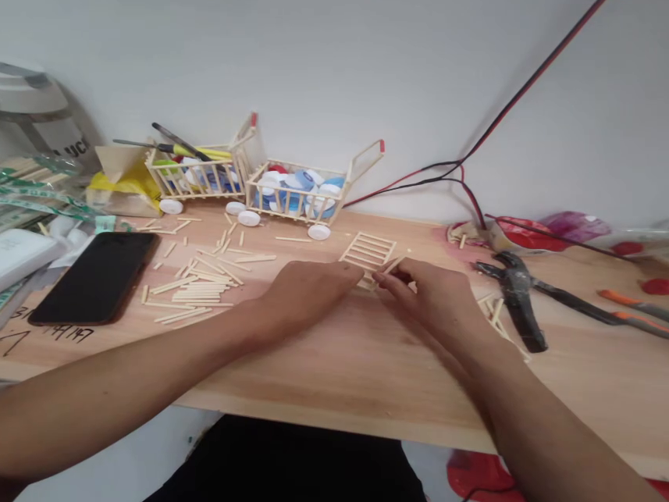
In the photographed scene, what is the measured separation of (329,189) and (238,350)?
279 mm

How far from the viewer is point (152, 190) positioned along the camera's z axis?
0.340 metres

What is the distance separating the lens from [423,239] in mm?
438

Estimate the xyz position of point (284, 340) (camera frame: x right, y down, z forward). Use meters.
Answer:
(-0.053, 0.125, 0.250)

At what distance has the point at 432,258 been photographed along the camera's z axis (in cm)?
40.2

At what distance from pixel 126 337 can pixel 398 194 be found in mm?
448

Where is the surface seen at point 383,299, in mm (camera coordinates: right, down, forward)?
(60, 81, 321)

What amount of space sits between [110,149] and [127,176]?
1.69 inches

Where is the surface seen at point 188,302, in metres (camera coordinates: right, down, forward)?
(-0.163, 0.076, 0.252)

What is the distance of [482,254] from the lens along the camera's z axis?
0.435 metres

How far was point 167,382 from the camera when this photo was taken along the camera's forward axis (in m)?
0.155

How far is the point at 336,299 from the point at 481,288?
24.2 centimetres

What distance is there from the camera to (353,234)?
0.404 metres

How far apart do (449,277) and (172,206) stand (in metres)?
0.377

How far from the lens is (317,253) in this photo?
1.162 ft

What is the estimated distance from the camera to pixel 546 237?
0.460 metres

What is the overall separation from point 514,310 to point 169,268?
43.6cm

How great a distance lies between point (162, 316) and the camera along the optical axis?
23.3 centimetres
